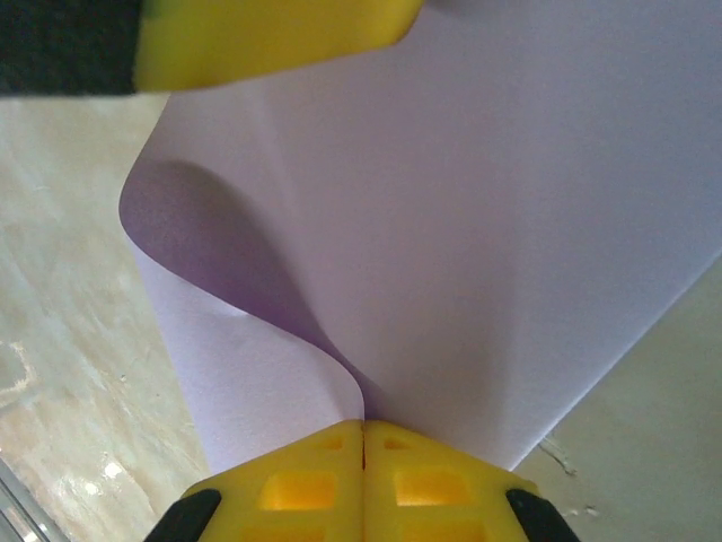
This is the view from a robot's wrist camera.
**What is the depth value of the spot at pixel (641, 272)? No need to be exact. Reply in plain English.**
Looks like 6 cm.

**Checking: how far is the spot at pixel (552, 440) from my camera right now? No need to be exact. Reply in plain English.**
Close to 7 cm.

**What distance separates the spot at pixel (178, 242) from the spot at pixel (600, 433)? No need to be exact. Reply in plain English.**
roughly 10 cm

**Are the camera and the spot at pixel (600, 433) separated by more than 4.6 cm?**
Yes.

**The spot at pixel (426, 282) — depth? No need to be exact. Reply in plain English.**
Looks like 8 cm.

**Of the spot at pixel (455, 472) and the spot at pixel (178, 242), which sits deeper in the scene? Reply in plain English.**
My answer is the spot at pixel (178, 242).

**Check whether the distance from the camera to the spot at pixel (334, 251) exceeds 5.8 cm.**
Yes.

